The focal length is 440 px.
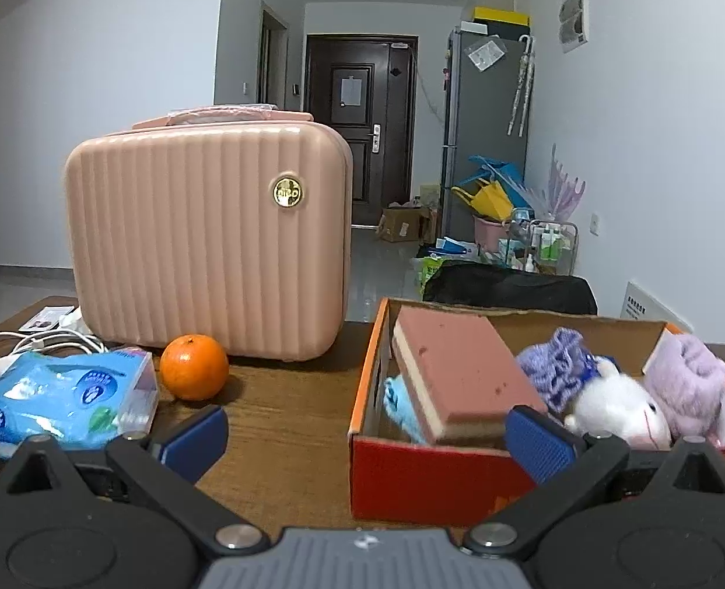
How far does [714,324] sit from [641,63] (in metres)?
0.95

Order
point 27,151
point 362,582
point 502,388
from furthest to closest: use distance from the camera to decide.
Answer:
1. point 27,151
2. point 502,388
3. point 362,582

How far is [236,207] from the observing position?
0.37 m

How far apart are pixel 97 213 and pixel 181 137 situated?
12.2 centimetres

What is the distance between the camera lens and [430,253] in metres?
2.98

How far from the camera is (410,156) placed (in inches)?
175.21

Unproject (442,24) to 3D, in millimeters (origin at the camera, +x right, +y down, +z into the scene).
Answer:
(825, -2817, 3865)

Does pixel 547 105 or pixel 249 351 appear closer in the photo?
pixel 249 351

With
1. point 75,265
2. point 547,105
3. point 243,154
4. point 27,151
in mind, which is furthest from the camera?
point 27,151

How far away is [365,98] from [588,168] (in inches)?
122.54

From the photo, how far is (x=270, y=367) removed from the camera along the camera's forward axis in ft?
1.41

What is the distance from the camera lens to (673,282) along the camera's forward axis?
1.06 m

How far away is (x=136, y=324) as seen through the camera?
0.42 m

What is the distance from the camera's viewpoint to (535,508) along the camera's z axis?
0.07 meters

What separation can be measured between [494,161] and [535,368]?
8.100 feet

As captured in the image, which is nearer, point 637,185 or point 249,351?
point 249,351

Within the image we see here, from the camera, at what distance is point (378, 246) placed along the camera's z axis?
156.56 inches

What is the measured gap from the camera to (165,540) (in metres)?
0.05

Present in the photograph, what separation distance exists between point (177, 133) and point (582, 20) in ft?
6.78

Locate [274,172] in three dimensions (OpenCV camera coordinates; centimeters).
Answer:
(-7.5, -10.4, 35.8)

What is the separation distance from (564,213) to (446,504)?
207.6 centimetres

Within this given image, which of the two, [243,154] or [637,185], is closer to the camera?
[243,154]

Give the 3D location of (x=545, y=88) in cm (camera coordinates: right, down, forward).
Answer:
(110.4, -126.0, 228.0)
